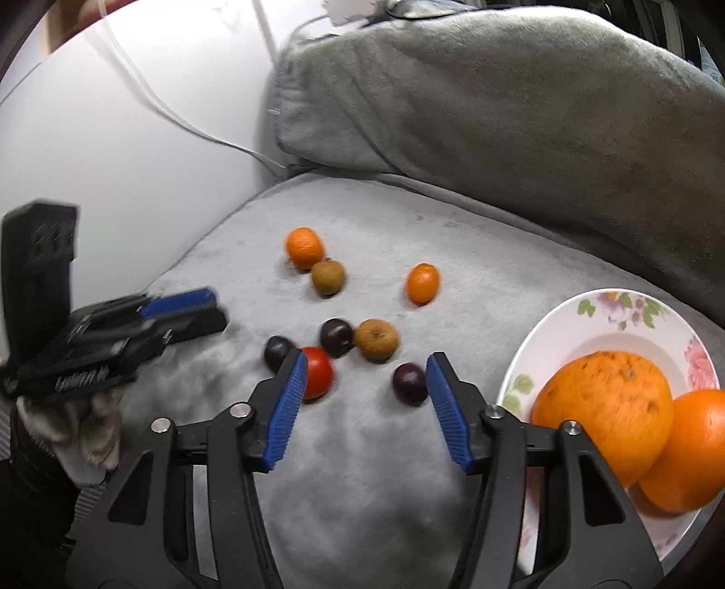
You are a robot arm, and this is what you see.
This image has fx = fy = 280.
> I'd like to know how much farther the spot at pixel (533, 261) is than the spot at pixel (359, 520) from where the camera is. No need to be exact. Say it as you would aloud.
nine centimetres
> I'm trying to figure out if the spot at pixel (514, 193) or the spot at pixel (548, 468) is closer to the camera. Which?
the spot at pixel (548, 468)
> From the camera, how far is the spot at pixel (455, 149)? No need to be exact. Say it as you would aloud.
twenty-three centimetres
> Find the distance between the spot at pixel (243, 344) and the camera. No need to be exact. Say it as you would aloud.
twenty centimetres
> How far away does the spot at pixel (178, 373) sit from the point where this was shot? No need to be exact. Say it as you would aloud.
nineteen centimetres
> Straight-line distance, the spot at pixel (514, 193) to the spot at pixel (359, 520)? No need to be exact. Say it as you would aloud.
twenty-seven centimetres
